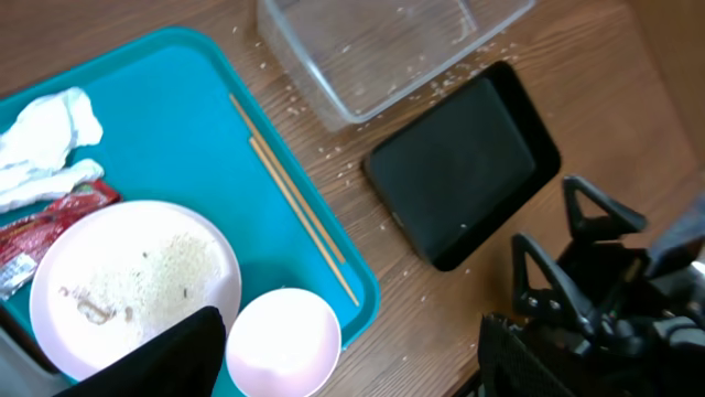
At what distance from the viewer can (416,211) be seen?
48.5 cm

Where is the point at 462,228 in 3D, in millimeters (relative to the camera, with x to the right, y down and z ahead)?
(153, 42, 507)

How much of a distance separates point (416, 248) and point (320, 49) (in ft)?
0.935

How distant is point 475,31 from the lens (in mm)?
538

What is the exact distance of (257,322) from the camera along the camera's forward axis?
1.260 feet

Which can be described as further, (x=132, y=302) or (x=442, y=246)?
(x=442, y=246)

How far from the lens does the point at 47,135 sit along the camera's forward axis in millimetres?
332

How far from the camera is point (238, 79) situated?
406 mm

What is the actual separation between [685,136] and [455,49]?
0.534 meters

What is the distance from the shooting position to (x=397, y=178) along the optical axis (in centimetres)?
47.8

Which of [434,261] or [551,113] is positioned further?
[551,113]

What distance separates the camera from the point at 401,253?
1.567 feet

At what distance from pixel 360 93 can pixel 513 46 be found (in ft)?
0.912

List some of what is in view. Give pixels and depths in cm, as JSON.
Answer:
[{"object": "red-and-white wrapper", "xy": [50, 221], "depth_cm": 33.3}]

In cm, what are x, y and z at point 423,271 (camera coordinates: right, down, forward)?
(9.5, 9.9, 48.6)

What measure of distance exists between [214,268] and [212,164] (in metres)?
0.115

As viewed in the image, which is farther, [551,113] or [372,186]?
[551,113]

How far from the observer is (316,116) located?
0.451m
